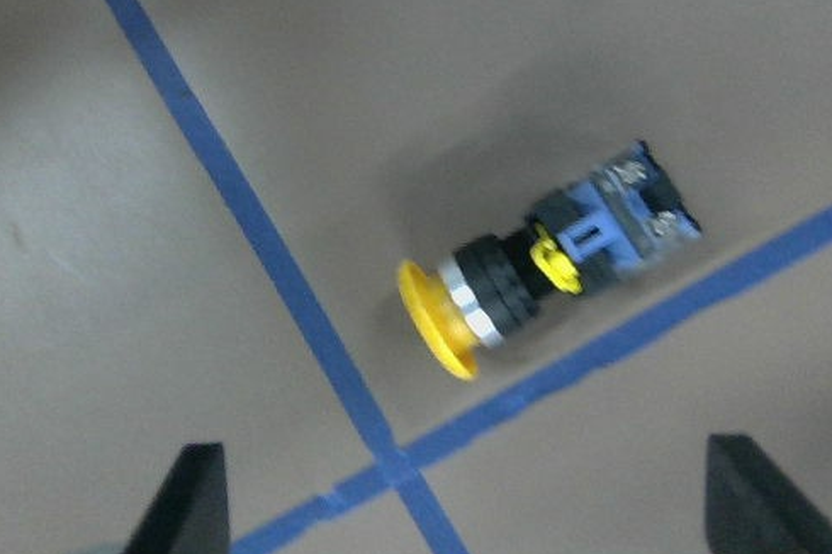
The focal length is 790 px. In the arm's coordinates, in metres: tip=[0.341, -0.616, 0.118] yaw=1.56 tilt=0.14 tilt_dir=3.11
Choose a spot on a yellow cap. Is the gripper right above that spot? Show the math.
Yellow cap: pixel (445, 332)
Going straight down, the gripper lands at: (441, 359)
Offset right in the picture ≈ 0.002 m
Offset up in the picture ≈ 0.008 m
Picture right, in the arm's axes = (cos(yaw), sin(yaw)) = (cos(1.56), sin(1.56)) = (0.011, 1.000)
Picture up, in the arm's axes = (-sin(yaw), cos(yaw)) = (-1.000, 0.011)
Move = offset right × picture right + offset up × picture up = 0.002 × (0.011, 1.000) + 0.008 × (-1.000, 0.011) = (-0.008, 0.002) m
Target = tip + move = (0.341, -0.616) + (-0.008, 0.002) = (0.333, -0.614) m
Distance to move = √((-0.008)² + 0.002²) = 0.008 m
Lined up (within 0.02 m)? 0.008 < 0.02, so yes
